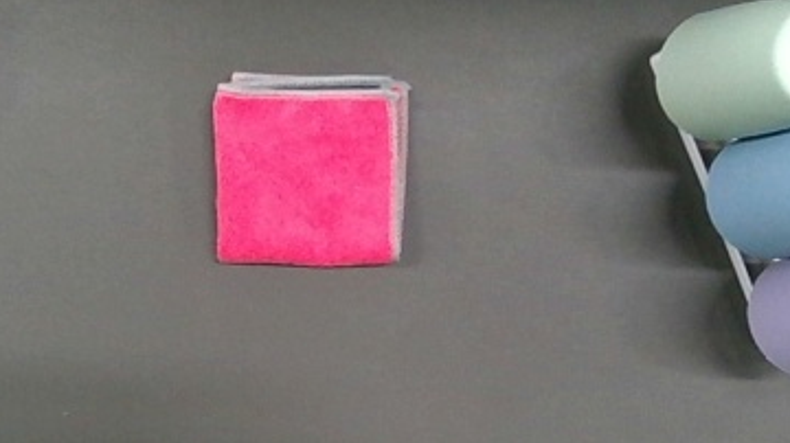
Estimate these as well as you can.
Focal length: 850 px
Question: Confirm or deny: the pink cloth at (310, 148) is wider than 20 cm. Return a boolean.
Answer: false

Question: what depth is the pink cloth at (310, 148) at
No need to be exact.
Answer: Somewhere near 21 in.

